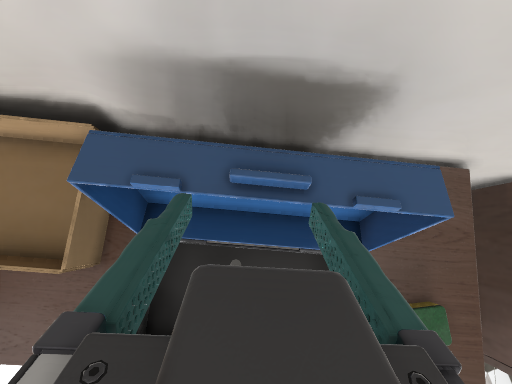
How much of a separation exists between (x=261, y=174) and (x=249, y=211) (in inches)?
7.23

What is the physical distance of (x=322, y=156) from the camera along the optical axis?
236mm

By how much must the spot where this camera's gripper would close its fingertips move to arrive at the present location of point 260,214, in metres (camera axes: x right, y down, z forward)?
(0.010, 0.023, 0.213)

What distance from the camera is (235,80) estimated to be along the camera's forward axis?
308mm

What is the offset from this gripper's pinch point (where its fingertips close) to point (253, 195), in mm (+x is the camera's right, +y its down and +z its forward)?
(1, -9, 44)

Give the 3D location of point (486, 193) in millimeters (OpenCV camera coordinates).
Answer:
(605, 4, 641)

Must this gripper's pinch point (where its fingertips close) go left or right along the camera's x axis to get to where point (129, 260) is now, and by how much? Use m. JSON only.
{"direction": "left", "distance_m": 0.047}

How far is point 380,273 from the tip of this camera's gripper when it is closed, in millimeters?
89

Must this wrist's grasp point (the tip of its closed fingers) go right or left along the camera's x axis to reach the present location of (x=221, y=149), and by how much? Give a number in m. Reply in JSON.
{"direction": "left", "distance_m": 0.030}

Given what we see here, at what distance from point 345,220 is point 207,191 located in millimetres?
262

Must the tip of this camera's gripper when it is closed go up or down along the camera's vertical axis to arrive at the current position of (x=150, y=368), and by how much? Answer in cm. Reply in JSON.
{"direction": "down", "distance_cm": 2.4}

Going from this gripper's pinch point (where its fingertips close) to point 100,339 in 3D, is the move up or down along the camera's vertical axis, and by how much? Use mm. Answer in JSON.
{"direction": "down", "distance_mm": 21}

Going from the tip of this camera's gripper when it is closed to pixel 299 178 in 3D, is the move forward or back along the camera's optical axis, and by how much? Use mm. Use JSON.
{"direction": "forward", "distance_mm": 39}

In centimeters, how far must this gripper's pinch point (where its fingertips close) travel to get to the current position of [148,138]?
13.0

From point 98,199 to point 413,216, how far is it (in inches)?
13.08

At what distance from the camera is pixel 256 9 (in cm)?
20.9

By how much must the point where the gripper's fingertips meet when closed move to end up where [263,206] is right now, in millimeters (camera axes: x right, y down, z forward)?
(14, 10, 192)

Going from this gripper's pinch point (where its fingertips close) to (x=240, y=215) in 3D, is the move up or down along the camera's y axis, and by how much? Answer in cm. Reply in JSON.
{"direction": "down", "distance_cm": 2.5}

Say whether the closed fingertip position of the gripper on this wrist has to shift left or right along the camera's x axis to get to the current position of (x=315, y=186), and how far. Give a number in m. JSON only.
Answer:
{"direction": "right", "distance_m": 0.057}

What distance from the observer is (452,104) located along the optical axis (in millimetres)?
319
